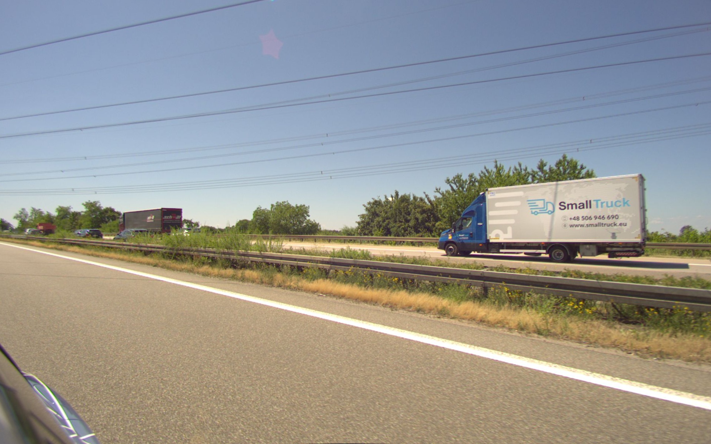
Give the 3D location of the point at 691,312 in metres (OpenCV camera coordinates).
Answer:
(4.51, 1.18, 4.88)

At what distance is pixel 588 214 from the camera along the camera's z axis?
49.8 ft

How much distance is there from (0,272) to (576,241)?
21.7 m

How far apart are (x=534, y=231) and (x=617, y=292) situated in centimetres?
1196

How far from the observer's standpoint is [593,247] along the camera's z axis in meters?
15.8

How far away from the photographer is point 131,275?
1153 cm

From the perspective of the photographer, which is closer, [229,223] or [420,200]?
[229,223]

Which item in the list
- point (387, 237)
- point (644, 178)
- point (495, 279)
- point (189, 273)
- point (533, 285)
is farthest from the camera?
point (387, 237)

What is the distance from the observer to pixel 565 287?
591cm

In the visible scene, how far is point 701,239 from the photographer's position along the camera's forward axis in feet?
42.2

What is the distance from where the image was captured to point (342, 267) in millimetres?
9136

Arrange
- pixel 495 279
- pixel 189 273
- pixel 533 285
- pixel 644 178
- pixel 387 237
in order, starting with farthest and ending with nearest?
1. pixel 387 237
2. pixel 644 178
3. pixel 189 273
4. pixel 495 279
5. pixel 533 285

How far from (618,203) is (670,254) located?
2.47 m

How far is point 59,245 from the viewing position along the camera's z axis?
28406 mm

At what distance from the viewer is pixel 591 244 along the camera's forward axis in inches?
593

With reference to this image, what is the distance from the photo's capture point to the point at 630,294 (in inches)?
209

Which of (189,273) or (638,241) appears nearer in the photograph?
(189,273)

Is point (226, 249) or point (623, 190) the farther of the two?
point (623, 190)

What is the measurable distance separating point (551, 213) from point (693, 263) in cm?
583

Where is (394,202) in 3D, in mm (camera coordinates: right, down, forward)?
(4611, -1865, 37836)

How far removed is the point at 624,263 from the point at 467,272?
12776 millimetres

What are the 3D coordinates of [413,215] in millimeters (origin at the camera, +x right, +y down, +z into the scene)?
(5742, -510, 33464)

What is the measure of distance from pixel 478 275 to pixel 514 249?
11.7 metres
